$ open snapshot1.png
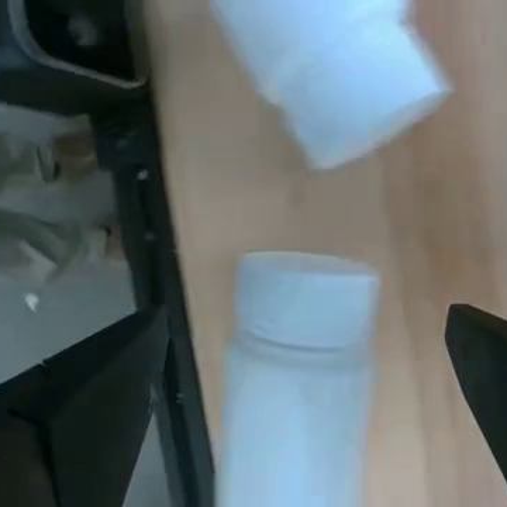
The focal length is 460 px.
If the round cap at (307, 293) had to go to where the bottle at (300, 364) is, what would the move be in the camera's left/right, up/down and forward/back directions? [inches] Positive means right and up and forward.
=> -0.1, -0.8, +0.2
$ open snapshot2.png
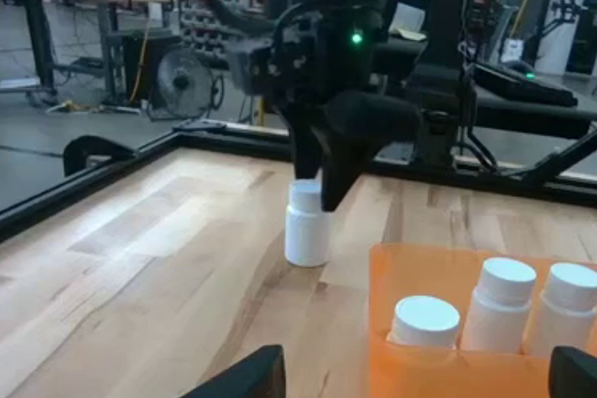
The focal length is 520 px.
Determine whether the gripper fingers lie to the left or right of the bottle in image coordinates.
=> left
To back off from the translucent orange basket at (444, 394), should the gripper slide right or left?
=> left
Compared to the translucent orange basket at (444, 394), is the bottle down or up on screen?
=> up
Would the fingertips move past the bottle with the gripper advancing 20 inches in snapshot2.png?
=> Yes.
